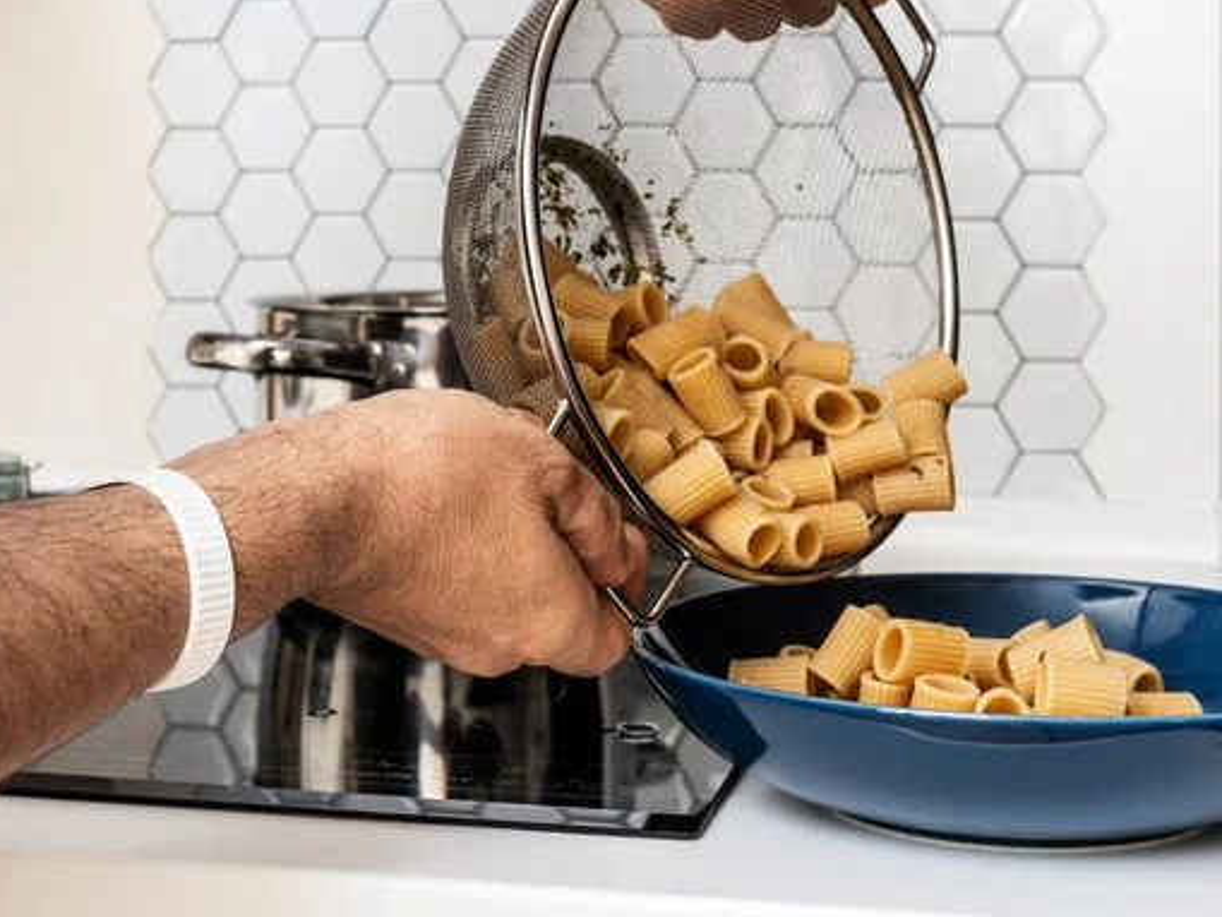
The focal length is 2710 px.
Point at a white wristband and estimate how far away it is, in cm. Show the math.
Pixel: (198, 572)
Opposite edges: (181, 474), (207, 670)
Span in the image = sqrt((207 - 181)**2 + (670 - 474)**2) = 198 px
Physical span ~ 7.6 cm
Distance = focal length * physical span / span in the image = 2710 * 7.6 / 198 = 104.0 cm
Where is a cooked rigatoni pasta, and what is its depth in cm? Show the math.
Pixel: (1050, 646)
Opposite edges: (1004, 673), (1095, 632)
Span in the image = sqrt((1095 - 1004)**2 + (673 - 632)**2) = 100 px
Physical span ~ 4.3 cm
Distance = focal length * physical span / span in the image = 2710 * 4.3 / 100 = 116.5 cm
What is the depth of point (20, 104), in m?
1.76
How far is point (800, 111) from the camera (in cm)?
133.8
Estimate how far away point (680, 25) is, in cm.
130.0
